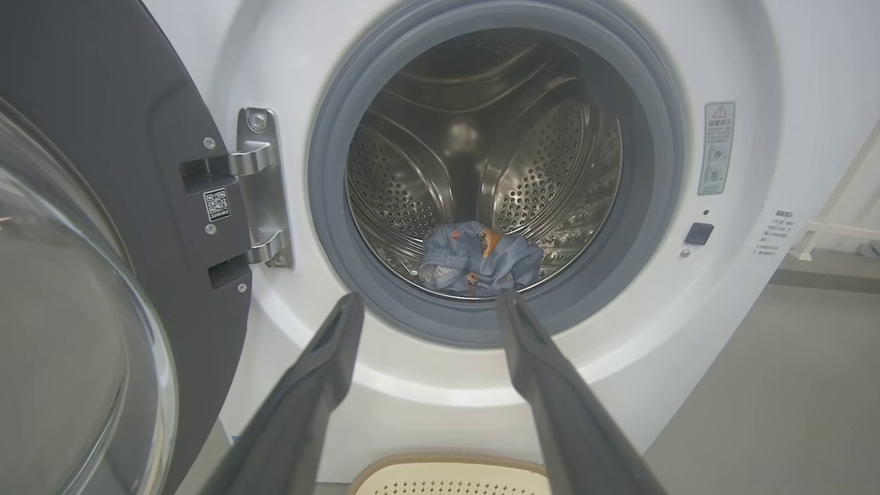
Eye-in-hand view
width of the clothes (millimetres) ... 91
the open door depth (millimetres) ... 156
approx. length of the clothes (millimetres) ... 155
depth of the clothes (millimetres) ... 425
